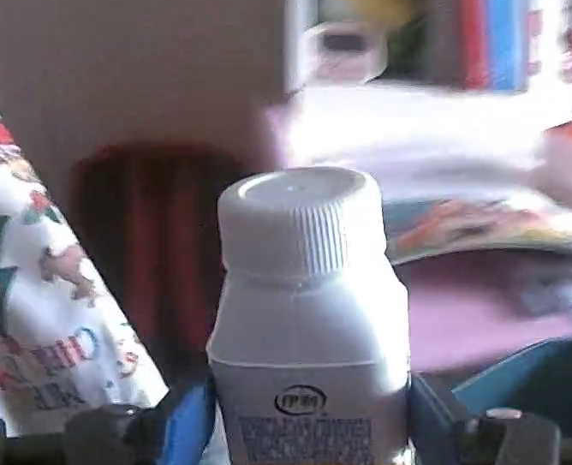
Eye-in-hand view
Q1. Which one is more distant from the lens: the spot at pixel 191,123 or the spot at pixel 64,268?
A1. spot at pixel 191,123

Q2. Which is the more faraway one, the smooth white plastic bottle at pixel 308,337 or the spot at pixel 74,172?
A2. spot at pixel 74,172

Q3. Which sits closer to the camera, the spot at pixel 238,94 or the spot at pixel 9,342, in this frame?
A3. spot at pixel 9,342

Q4. If I drew a straight line from the smooth white plastic bottle at pixel 308,337 to the spot at pixel 238,94, how long would it be? (in inches)
A4. 30.8

